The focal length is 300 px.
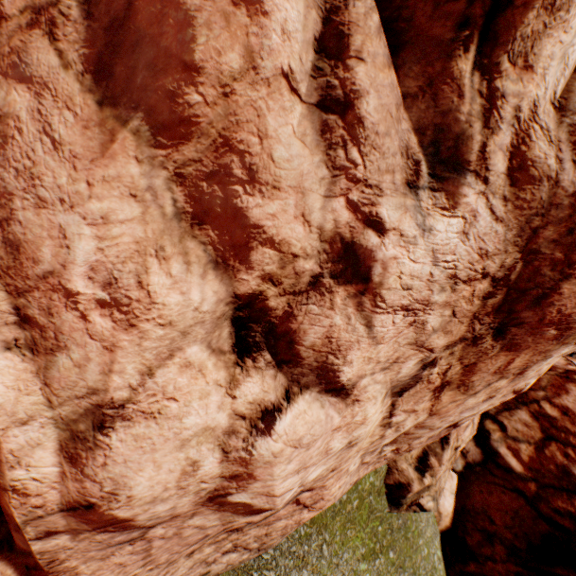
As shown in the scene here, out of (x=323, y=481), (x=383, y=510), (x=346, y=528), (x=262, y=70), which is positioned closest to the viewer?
(x=262, y=70)

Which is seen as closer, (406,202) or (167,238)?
(167,238)

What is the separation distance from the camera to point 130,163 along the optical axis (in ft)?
4.68

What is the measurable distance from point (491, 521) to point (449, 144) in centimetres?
610

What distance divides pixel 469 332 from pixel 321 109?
5.65 ft

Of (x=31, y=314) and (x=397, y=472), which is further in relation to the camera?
(x=397, y=472)

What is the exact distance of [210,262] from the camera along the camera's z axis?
1597 millimetres

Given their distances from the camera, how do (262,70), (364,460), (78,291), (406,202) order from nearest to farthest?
1. (262,70)
2. (78,291)
3. (406,202)
4. (364,460)

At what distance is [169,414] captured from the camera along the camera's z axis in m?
1.62

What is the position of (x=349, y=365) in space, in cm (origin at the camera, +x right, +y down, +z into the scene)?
(39, 49, 192)

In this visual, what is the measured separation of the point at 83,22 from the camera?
1385mm

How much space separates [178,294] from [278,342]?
66 centimetres

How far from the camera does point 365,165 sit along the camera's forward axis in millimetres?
1594

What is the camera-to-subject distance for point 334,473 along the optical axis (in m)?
2.67

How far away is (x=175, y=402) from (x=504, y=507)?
20.0ft

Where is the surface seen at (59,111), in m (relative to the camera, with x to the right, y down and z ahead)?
(-1.06, -0.82, 1.40)

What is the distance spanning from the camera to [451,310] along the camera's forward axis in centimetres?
195

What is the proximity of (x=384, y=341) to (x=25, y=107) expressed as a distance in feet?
7.31

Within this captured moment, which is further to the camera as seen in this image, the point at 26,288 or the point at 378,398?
the point at 378,398

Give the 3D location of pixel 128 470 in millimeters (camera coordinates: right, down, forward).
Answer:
(-866, 989, 1628)

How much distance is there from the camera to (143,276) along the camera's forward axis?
1518mm

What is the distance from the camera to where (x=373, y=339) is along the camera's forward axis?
186 cm

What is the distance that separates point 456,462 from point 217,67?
6508 millimetres
